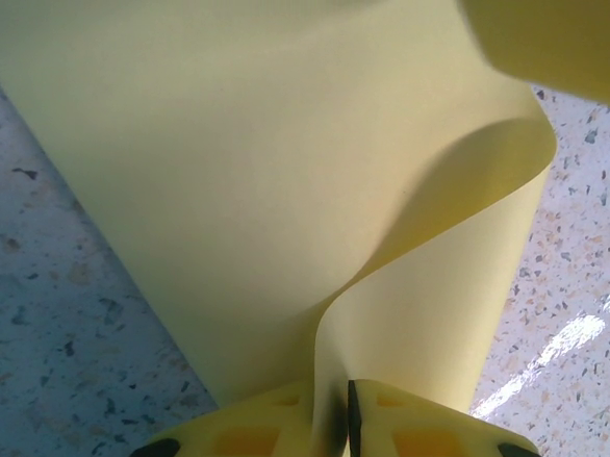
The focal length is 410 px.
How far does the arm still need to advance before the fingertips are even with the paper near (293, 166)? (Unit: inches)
approx. 0.5 inches
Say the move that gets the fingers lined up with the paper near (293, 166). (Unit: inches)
left by 0.4 inches, up by 2.0 inches
